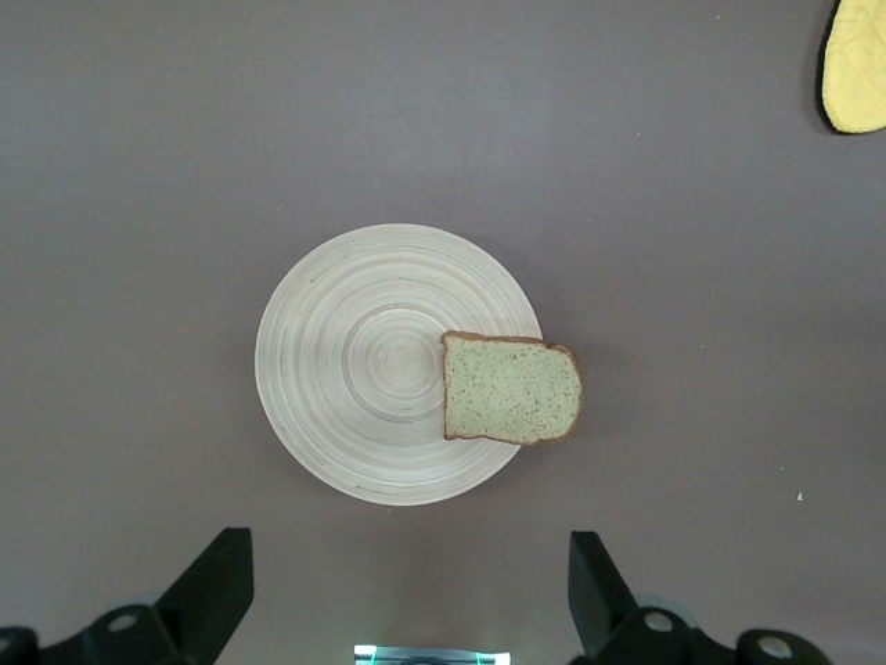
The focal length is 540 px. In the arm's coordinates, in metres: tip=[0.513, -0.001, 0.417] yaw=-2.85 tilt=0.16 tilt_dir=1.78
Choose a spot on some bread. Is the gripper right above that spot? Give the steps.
Bread: pixel (515, 391)
Going straight down, the gripper lands at: (441, 304)
Error right in the image ~ 0.072 m
Error up in the image ~ -0.082 m
Image right, in the arm's axes = (cos(yaw), sin(yaw)) = (cos(-2.85), sin(-2.85)) = (-0.958, -0.287)
Image up, in the arm's axes = (-sin(yaw), cos(yaw)) = (0.287, -0.958)
Move = error right * image right + error up * image up = 0.072 * (-0.958, -0.287) + (-0.082) * (0.287, -0.958) = (-0.093, 0.058) m
New position = tip + move = (0.513, -0.001) + (-0.093, 0.058) = (0.420, 0.057) m
Distance to move = sqrt((-0.093)**2 + 0.058**2) = 0.110 m
Lined up (within 0.02 m)? 0.110 >= 0.02, so no
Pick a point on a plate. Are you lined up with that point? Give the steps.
Plate: pixel (349, 349)
Going straight down, the gripper lands at: (441, 304)
Error right in the image ~ -0.099 m
Error up in the image ~ -0.048 m
Image right, in the arm's axes = (cos(yaw), sin(yaw)) = (cos(-2.85), sin(-2.85)) = (-0.958, -0.287)
Image up, in the arm's axes = (-sin(yaw), cos(yaw)) = (0.287, -0.958)
Move = error right * image right + error up * image up = -0.099 * (-0.958, -0.287) + (-0.048) * (0.287, -0.958) = (0.081, 0.074) m
New position = tip + move = (0.513, -0.001) + (0.081, 0.074) = (0.594, 0.073) m
Distance to move = sqrt(0.081**2 + 0.074**2) = 0.110 m
Lined up (within 0.02 m)? 0.110 >= 0.02, so no
